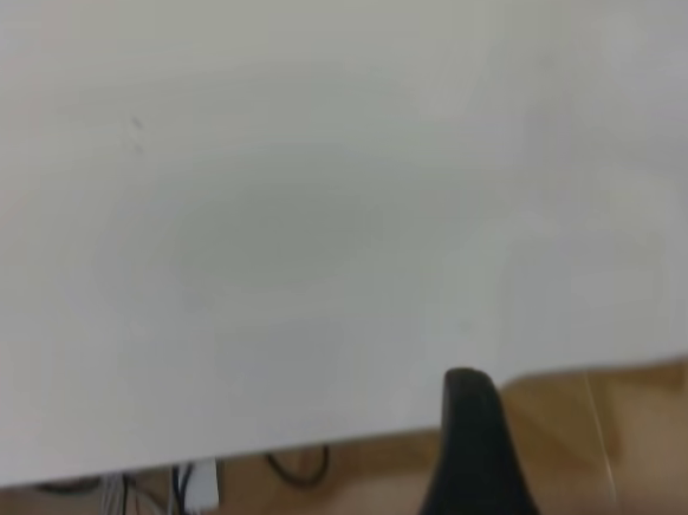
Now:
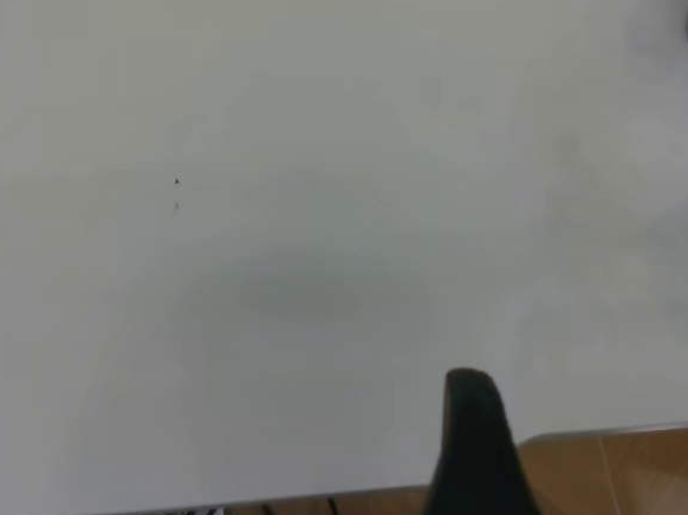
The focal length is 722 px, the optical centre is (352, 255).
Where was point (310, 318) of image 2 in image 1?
[290, 266]
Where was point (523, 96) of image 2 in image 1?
[503, 22]
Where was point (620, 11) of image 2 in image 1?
out of view
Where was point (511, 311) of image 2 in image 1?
[495, 250]
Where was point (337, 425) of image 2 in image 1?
[323, 374]
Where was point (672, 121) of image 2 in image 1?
[657, 44]
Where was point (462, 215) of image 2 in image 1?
[443, 153]
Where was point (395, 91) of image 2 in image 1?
[369, 21]
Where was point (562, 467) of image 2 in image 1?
[545, 385]
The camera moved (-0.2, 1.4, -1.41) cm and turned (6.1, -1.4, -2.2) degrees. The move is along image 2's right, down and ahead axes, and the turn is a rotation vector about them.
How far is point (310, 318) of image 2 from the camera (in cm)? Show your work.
Match in image 1: (290, 266)
Lens distortion: small
With the camera's turn undone = (290, 266) rotated by (-6.1, 1.4, 2.2) degrees = (306, 341)
Shift in y = 341 - 318 = 23 px
Pixels from centre = 341 - 255 = 86 px
Depth = (focal length * move down - pixels from centre * move ahead) / shift = (722 * 1.4 - 86 * (-1.41)) / 23 = (1010.8 - (-121.26)) / 23 = 1132.06 / 23 = 49.2 cm
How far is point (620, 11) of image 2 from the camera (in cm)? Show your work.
Match in image 1: out of view, so can't triangulate
Depth by eye ≈ 61.6 cm
